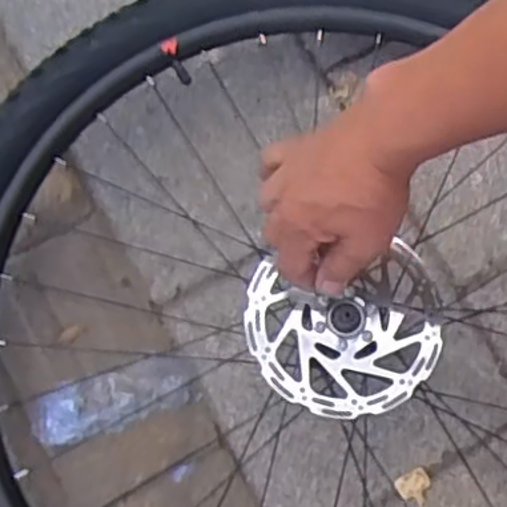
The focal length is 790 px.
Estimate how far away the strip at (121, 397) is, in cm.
69.4
